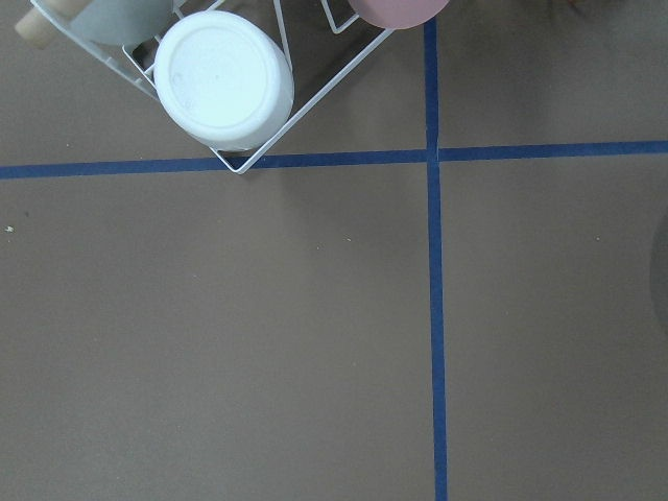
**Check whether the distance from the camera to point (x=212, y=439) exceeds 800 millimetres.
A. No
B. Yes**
A.

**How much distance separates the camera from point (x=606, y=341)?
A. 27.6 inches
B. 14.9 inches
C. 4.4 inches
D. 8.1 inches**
B.

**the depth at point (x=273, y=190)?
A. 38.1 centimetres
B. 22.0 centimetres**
A.

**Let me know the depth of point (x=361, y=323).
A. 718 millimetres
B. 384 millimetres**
B.

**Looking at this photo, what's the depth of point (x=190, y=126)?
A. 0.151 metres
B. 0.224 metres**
B.

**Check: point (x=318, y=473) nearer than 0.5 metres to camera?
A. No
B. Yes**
B.

